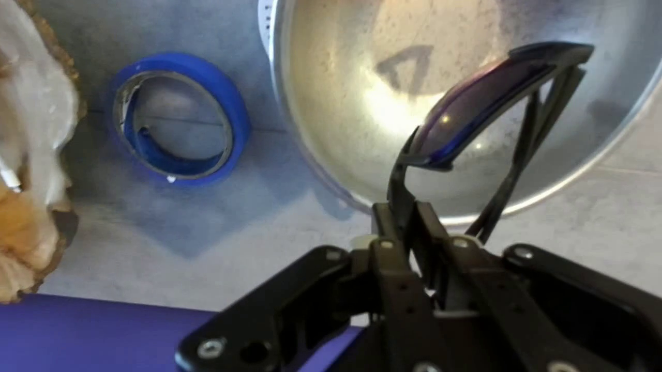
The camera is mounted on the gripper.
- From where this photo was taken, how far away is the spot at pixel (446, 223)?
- It's roughly 0.236 m from the lens.
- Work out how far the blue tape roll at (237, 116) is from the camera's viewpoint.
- Close to 0.265 m.
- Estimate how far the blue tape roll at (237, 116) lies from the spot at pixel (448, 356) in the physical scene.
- My estimate is 0.227 m.
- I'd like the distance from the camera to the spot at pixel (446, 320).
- Maybe 0.094 m.
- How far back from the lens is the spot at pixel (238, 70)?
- The depth is 0.267 m.
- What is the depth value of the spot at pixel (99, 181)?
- That's 0.327 m.
